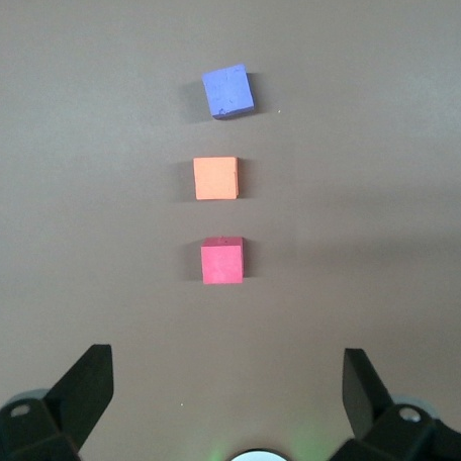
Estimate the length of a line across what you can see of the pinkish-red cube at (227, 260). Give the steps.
Physical size ≈ 6.1 cm
Opposite edges: (201, 260), (242, 260)
Apparent size = 242 - 201 = 41 px
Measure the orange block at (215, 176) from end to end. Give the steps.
Physical size ≈ 5.9 cm
Opposite edges: (215, 156), (216, 198)
Apparent size = √((216 - 215)² + (198 - 156)²) = 42 px
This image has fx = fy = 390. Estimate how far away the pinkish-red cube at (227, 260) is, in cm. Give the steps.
Distance from the camera = focal length · physical size / apparent size = 390 · 6.1 / 41 = 58.0 cm
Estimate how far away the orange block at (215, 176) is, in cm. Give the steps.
Distance from the camera = focal length · physical size / apparent size = 390 · 5.9 / 42 = 54.8 cm
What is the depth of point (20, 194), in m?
0.631
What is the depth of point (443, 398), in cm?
69.1
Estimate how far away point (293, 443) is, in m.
0.709
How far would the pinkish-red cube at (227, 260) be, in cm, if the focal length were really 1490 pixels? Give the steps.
Distance from the camera = focal length · physical size / apparent size = 1490 · 6.1 / 41 = 221.7 cm
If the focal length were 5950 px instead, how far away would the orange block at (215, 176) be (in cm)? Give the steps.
Distance from the camera = focal length · physical size / apparent size = 5950 · 5.9 / 42 = 835.8 cm
